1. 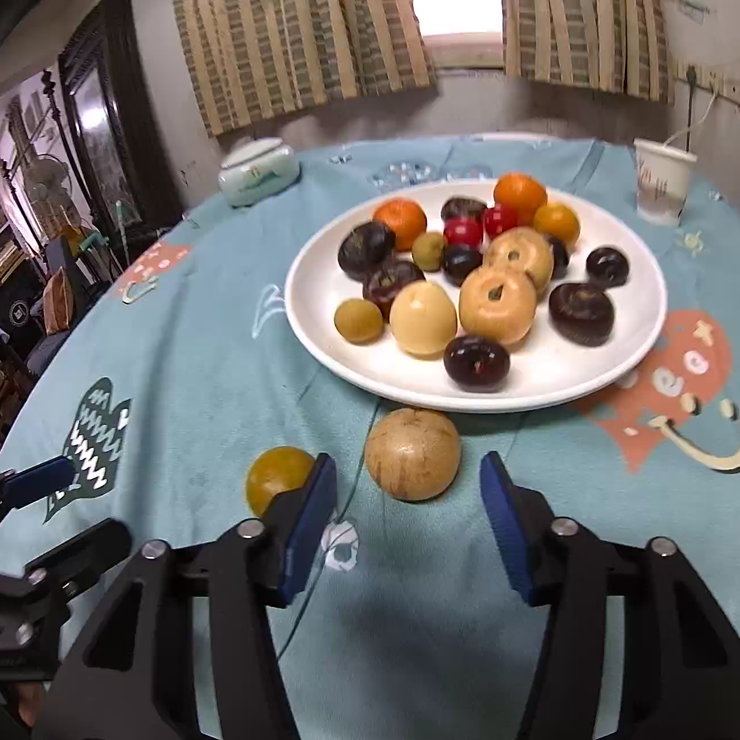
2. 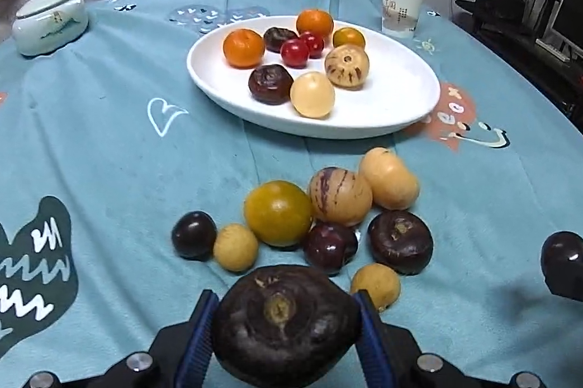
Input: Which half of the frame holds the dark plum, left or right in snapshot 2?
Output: left
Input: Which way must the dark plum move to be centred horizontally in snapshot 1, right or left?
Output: left
